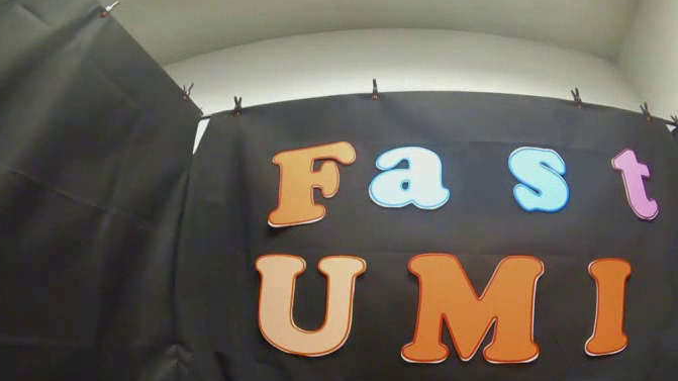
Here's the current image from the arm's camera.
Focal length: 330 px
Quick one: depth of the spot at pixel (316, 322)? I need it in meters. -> roughly 0.743 m
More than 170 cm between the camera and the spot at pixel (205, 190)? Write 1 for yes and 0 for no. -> 0
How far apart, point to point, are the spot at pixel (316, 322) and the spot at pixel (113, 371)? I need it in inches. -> roughly 22.5 in
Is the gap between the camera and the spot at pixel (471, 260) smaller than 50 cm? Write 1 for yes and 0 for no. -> 0
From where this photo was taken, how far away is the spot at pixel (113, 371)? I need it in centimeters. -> roughly 53.2 cm
